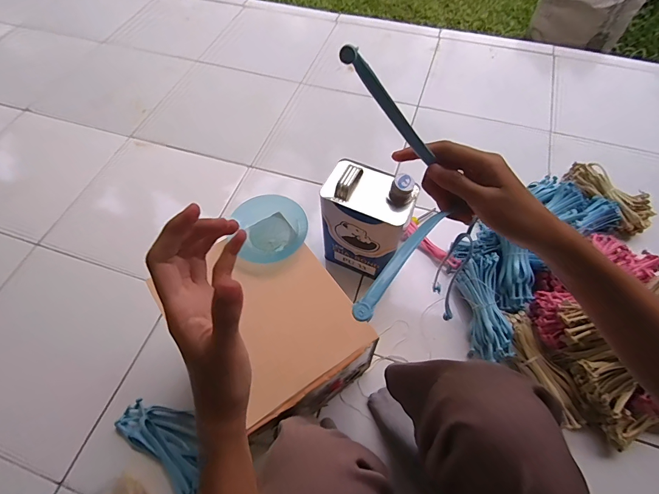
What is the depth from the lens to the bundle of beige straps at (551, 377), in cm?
68.5
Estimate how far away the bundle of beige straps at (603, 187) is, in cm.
88.9
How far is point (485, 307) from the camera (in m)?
0.71
